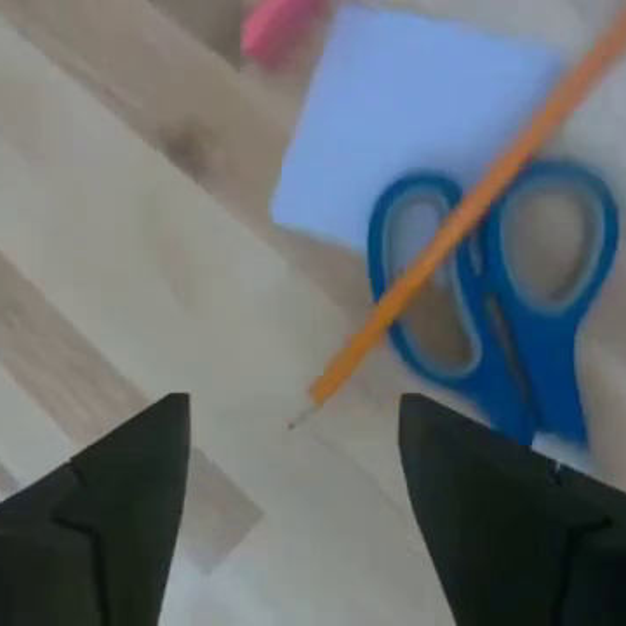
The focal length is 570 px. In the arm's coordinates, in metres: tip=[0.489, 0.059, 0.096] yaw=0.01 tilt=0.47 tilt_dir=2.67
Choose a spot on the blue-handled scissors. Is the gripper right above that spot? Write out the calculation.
Blue-handled scissors: at (531, 402)
Going straight down, the gripper lands at: (379, 338)
Error right in the image ~ 0.046 m
Error up in the image ~ -0.019 m
Image right, in the arm's axes = (cos(yaw), sin(yaw)) = (cos(0.01), sin(0.01)) = (1.000, 0.010)
Image up, in the arm's axes = (-sin(yaw), cos(yaw)) = (-0.010, 1.000)
Move = error right * image right + error up * image up = 0.046 * (1.000, 0.010) + (-0.019) * (-0.010, 1.000) = (0.046, -0.019) m
Target = tip + move = (0.489, 0.059) + (0.046, -0.019) = (0.535, 0.040) m
Length of the move = sqrt(0.046**2 + (-0.019)**2) = 0.050 m
Lined up (within 0.02 m)? 0.050 >= 0.02, so no
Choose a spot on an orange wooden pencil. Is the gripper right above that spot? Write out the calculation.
Orange wooden pencil: at (585, 68)
Going straight down, the gripper lands at: (379, 338)
Error right in the image ~ 0.054 m
Error up in the image ~ 0.082 m
Image right, in the arm's axes = (cos(yaw), sin(yaw)) = (cos(0.01), sin(0.01)) = (1.000, 0.010)
Image up, in the arm's axes = (-sin(yaw), cos(yaw)) = (-0.010, 1.000)
Move = error right * image right + error up * image up = 0.054 * (1.000, 0.010) + 0.082 * (-0.010, 1.000) = (0.053, 0.083) m
Target = tip + move = (0.489, 0.059) + (0.053, 0.083) = (0.542, 0.142) m
Length of the move = sqrt(0.053**2 + 0.083**2) = 0.098 m
Lined up (within 0.02 m)? 0.098 >= 0.02, so no
